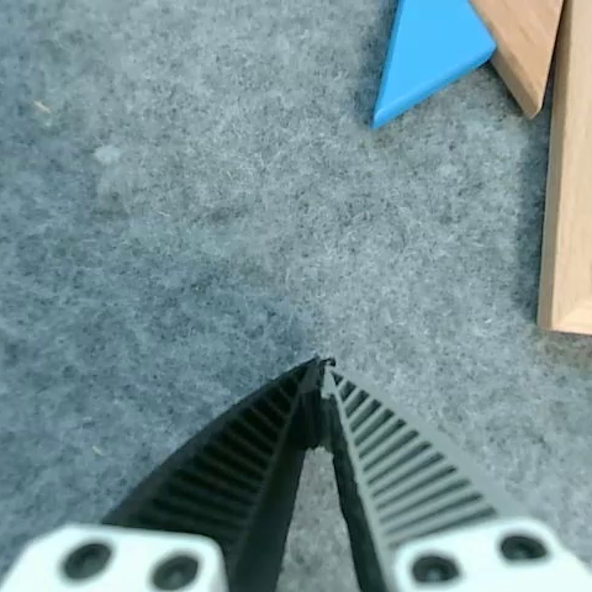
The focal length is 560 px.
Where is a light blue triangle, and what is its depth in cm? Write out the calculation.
Position in the image: (442, 40)
Edge pixels: (395, 21), (436, 89)
Size in the image = sqrt((436 - 395)**2 + (89 - 21)**2) = 79 px
Physical size ~ 1.9 cm
Distance from the camera = focal length * physical size / size in the image = 560 * 1.9 / 79 = 13.5 cm
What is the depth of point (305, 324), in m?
0.135
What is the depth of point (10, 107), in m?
0.134
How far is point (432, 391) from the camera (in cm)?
13.5
